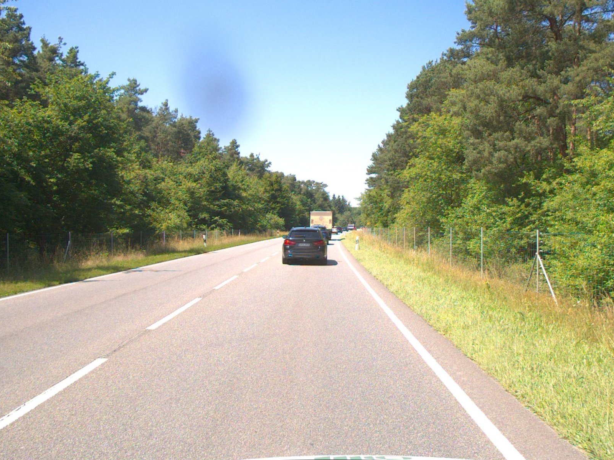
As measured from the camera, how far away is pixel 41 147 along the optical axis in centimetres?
2984

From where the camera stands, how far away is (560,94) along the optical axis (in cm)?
2692

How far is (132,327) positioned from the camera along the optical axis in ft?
30.9

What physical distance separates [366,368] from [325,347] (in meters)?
1.24

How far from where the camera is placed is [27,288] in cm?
1483

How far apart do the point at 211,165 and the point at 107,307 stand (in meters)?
67.1

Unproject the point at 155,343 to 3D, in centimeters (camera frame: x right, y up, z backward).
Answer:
(-198, -142, -822)

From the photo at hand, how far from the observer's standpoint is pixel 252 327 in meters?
9.47

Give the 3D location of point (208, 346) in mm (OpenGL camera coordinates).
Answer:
(-1253, -1422, -7981)

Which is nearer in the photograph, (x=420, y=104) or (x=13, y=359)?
(x=13, y=359)

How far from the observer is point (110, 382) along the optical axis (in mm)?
6118

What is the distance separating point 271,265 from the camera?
24.2 meters

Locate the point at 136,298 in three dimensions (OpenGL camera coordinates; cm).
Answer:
(-362, -138, -1329)

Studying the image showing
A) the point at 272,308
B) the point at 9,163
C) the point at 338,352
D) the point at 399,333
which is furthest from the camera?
the point at 9,163

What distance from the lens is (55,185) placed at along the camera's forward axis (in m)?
33.3

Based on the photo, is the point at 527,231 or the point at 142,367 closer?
the point at 142,367

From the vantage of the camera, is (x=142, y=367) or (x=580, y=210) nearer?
(x=142, y=367)

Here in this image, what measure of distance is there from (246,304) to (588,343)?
21.6 feet

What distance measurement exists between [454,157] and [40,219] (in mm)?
27671

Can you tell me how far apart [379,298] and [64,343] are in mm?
6952

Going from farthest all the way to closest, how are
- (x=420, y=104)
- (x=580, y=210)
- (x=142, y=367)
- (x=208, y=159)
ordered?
(x=208, y=159) > (x=420, y=104) > (x=580, y=210) > (x=142, y=367)

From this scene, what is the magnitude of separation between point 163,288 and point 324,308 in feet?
17.5

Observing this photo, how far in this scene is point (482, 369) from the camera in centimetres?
673
